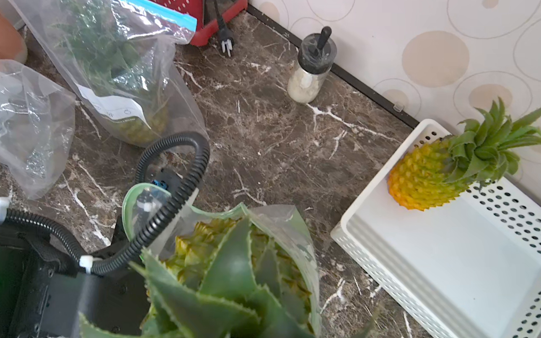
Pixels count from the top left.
**Question:** Compute the norm of the vector from the surface at (x=134, y=33) to the surface at (x=236, y=182). (Unit: cm) Answer in a sentence.
**Answer:** The distance from the surface at (x=134, y=33) to the surface at (x=236, y=182) is 30 centimeters.

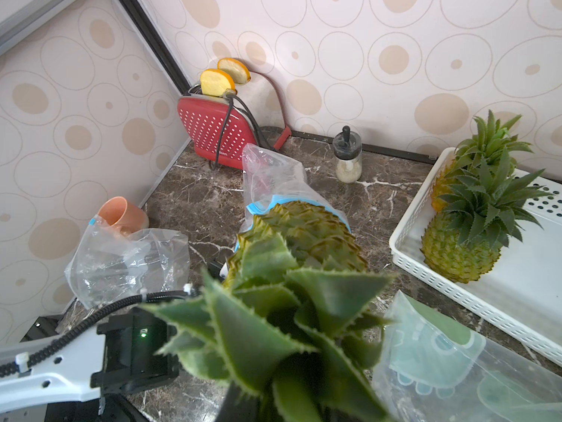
**Question:** Compute the norm of the vector from the surface at (x=479, y=258) to the surface at (x=128, y=117). (Unit: cm) Answer in a sentence.
**Answer:** The distance from the surface at (x=479, y=258) to the surface at (x=128, y=117) is 90 centimeters.

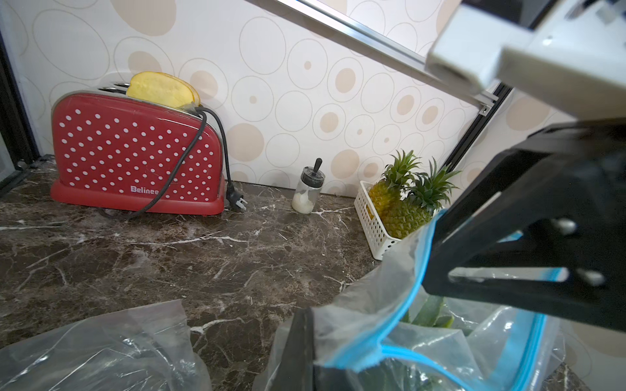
**Question:** Compute the norm of the vector from the surface at (x=89, y=265) to the surface at (x=114, y=228). (Unit: cm) Answer in a sentence.
**Answer:** The distance from the surface at (x=89, y=265) to the surface at (x=114, y=228) is 7 centimeters.

